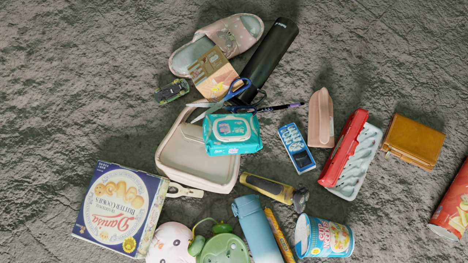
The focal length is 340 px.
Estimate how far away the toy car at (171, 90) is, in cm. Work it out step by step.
Edges: (155, 99), (188, 83)
Real size across the view ≈ 9.3 cm
Size in the image = √((188 - 155)² + (99 - 83)²) = 37 px
Depth = focal length × real size / size in the image = 340 × 9.3 / 37 = 85.5 cm
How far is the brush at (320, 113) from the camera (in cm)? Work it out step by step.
Edges: (323, 86), (321, 147)
Real size across the view ≈ 14.8 cm
Size in the image = √((323 - 321)² + (147 - 86)²) = 61 px
Depth = focal length × real size / size in the image = 340 × 14.8 / 61 = 82.5 cm
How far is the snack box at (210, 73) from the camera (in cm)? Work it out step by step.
Edges: (199, 57), (226, 93)
Real size across the view ≈ 10.8 cm
Size in the image = √((226 - 199)² + (93 - 57)²) = 45 px
Depth = focal length × real size / size in the image = 340 × 10.8 / 45 = 81.6 cm
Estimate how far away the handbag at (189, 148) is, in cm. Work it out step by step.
Edges: (167, 133), (237, 180)
Real size across the view ≈ 20.2 cm
Size in the image = √((237 - 167)² + (180 - 133)²) = 84 px
Depth = focal length × real size / size in the image = 340 × 20.2 / 84 = 81.8 cm
